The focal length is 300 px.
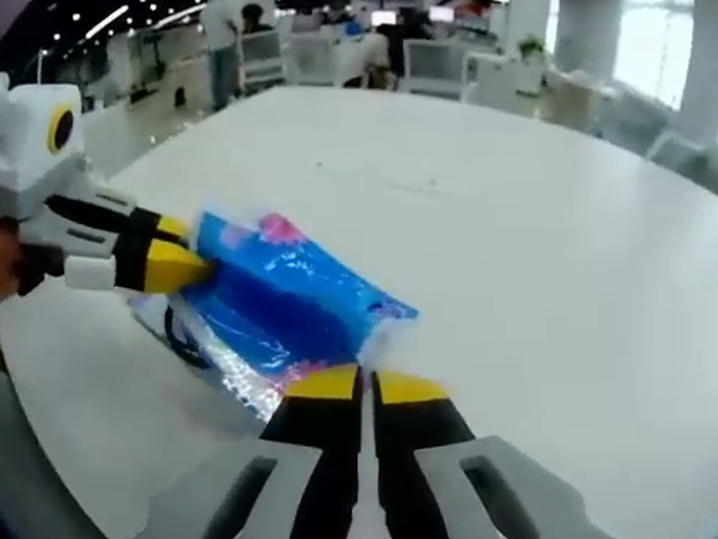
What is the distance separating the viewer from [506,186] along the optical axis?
45.5cm

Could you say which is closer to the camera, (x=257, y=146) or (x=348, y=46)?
(x=257, y=146)

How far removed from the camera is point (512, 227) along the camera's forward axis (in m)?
0.38

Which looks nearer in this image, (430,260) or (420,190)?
(430,260)

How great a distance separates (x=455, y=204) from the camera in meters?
0.41

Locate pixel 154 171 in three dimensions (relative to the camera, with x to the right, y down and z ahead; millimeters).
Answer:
(-445, -197, 520)

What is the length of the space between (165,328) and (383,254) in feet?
0.82

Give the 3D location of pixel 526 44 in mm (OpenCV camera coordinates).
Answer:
(1831, -2368, 2214)

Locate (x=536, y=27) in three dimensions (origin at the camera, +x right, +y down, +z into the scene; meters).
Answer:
(2.976, -3.897, 3.133)

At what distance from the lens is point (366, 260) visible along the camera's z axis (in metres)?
0.34

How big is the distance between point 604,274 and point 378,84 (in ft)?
7.91

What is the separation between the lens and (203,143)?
24.09 inches

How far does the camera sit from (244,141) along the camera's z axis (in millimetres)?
596

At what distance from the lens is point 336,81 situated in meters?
2.00

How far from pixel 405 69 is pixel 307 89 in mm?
1178

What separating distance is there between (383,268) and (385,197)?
0.14m

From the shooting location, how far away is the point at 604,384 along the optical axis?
20.9 centimetres

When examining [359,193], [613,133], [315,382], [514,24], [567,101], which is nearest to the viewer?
[315,382]

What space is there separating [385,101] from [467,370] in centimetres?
81.6

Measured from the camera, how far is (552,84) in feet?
7.67

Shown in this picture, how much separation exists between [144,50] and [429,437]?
569.8 cm

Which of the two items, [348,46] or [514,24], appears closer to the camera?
[348,46]

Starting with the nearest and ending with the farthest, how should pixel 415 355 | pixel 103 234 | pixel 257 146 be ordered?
pixel 103 234 → pixel 415 355 → pixel 257 146
